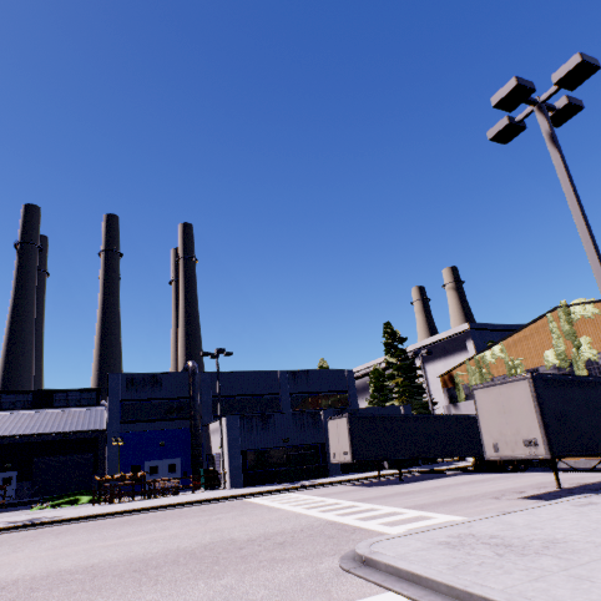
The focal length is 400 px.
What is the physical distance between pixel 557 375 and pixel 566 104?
9.14 m

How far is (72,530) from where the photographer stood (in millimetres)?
16266

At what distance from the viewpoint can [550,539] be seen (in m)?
8.22

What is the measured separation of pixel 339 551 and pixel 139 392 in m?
28.8

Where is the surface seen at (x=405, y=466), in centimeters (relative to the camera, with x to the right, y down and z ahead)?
(809, 1328, 3089)

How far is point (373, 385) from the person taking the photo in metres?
62.5

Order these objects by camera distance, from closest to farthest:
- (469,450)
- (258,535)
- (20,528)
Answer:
(258,535)
(20,528)
(469,450)

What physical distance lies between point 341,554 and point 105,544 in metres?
8.78

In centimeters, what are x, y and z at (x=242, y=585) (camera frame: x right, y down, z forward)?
(-119, 582, 756)

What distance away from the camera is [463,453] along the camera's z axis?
26910 millimetres

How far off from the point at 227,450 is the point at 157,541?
1525 centimetres

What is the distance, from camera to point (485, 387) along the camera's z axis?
15884 mm

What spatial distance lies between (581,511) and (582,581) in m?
5.74

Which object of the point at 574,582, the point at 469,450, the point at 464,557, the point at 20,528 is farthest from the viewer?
the point at 469,450

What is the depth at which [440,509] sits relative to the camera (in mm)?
13963

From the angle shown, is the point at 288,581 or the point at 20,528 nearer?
the point at 288,581

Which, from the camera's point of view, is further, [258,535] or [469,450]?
[469,450]

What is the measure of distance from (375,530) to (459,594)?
6005 mm

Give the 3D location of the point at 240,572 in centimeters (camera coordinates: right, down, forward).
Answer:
(-137, 616, 839)

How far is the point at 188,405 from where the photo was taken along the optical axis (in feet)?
116

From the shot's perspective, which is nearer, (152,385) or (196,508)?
(196,508)

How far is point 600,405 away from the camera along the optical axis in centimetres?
1534

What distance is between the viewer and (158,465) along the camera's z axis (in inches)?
1271
